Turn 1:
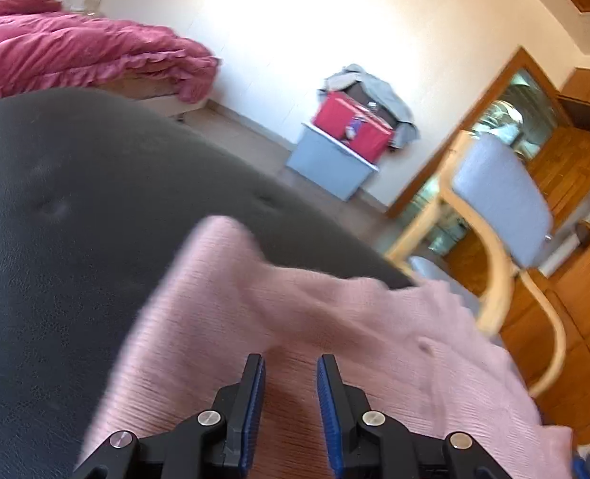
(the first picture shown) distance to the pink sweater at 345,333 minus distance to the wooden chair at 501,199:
-46 centimetres
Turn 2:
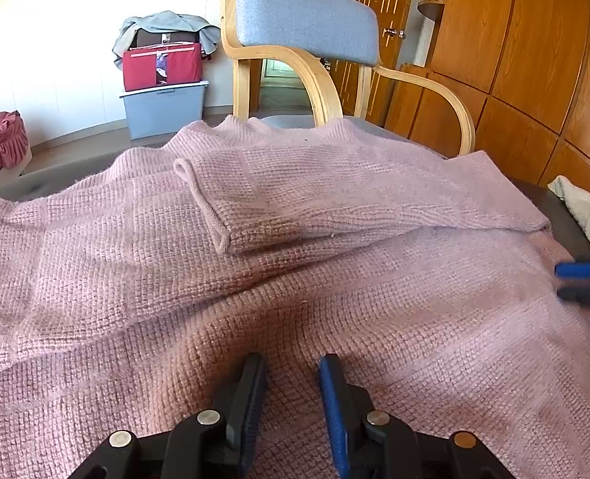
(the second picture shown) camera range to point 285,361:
12 centimetres
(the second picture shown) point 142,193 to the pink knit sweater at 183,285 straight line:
11 centimetres
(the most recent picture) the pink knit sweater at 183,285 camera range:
15 centimetres
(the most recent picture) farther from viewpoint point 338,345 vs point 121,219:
point 121,219
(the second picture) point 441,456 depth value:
5 centimetres
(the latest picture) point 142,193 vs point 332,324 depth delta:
7 centimetres
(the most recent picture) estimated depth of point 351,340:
14 centimetres
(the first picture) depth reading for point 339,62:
184 centimetres
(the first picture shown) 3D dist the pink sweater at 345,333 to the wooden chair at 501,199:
71 centimetres
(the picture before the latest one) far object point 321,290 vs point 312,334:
point 321,290
